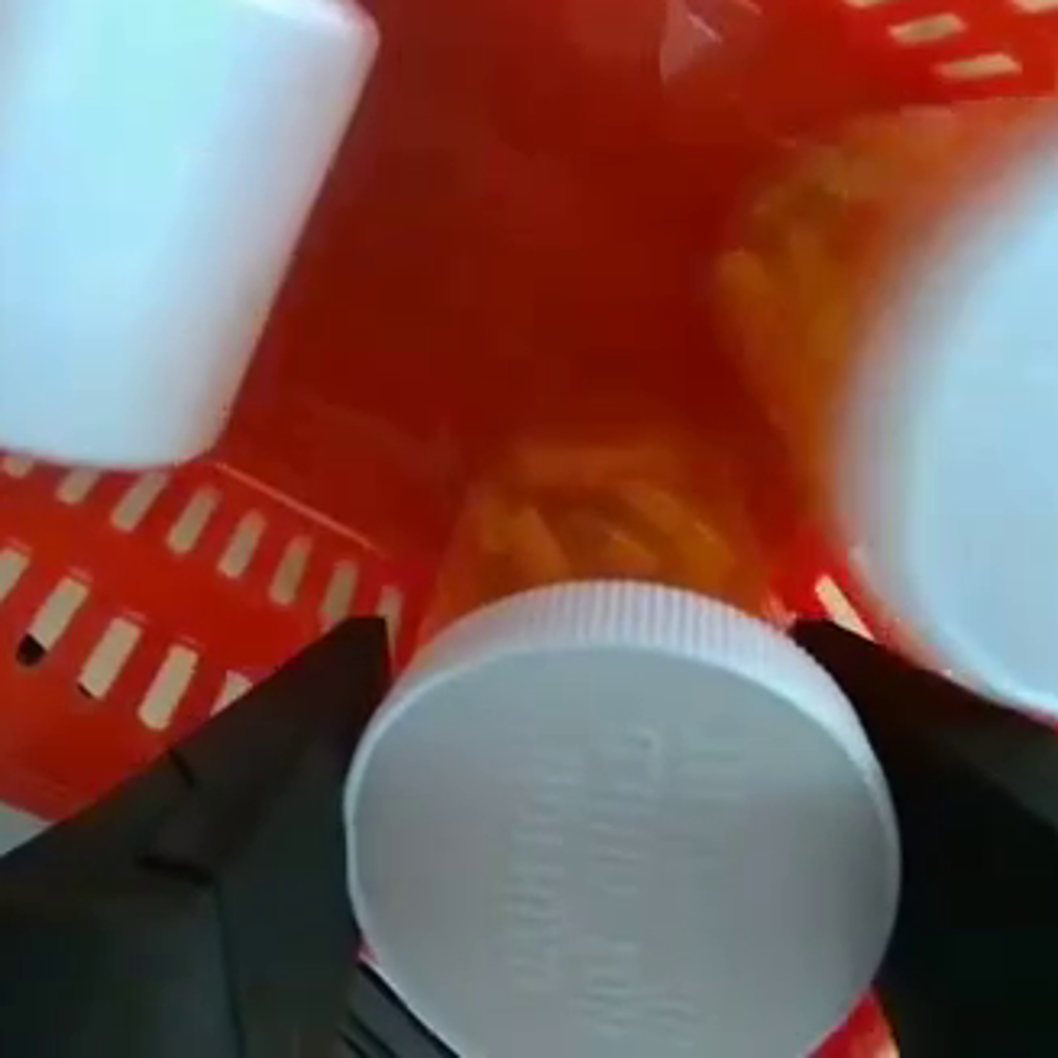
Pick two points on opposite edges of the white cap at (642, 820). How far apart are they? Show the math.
True span ≈ 4.1 cm
Endpoints: (344, 820), (894, 820)
Apparent span = 894 - 344 = 550 px
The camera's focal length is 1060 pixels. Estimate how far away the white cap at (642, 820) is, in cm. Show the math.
Depth = focal length * true span / apparent span = 1060 * 4.1 / 550 = 7.9 cm
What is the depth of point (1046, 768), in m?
0.072
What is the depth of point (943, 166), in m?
0.076
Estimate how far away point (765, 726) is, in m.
0.076
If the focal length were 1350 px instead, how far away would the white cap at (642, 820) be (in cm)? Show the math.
Depth = focal length * true span / apparent span = 1350 * 4.1 / 550 = 10.1 cm
